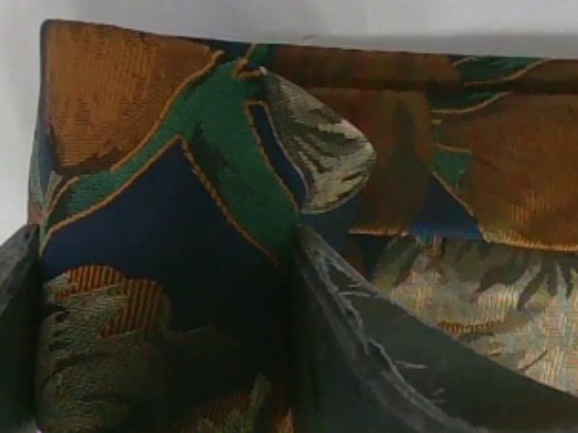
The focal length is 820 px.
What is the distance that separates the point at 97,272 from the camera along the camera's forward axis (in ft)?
0.39

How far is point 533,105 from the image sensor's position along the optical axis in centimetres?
18.3

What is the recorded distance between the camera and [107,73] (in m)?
0.12

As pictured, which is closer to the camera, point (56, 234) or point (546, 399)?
point (546, 399)

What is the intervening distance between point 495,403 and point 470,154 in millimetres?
113

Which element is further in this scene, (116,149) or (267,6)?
(267,6)

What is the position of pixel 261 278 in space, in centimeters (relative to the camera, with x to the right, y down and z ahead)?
(-0.5, 0.9, 12.5)

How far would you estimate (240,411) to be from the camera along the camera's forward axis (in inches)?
4.98

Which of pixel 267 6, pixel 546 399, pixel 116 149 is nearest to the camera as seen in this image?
pixel 546 399

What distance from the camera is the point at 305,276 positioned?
0.407ft

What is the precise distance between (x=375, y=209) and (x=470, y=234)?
2.0 centimetres

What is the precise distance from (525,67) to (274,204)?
0.09 metres

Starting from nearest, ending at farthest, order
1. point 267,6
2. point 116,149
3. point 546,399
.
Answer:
point 546,399 < point 116,149 < point 267,6

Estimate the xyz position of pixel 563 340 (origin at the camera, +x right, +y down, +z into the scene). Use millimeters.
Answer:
(57, 26, 185)

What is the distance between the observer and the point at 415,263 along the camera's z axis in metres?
0.18

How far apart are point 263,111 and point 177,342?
3.7 centimetres

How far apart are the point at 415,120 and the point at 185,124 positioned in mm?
78

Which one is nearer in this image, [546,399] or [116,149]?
[546,399]

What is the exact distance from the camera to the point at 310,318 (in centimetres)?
11.8

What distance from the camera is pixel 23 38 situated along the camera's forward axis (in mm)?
203

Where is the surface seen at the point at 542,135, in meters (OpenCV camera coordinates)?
(0.053, -0.018, 0.182)

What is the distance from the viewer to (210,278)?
122 mm
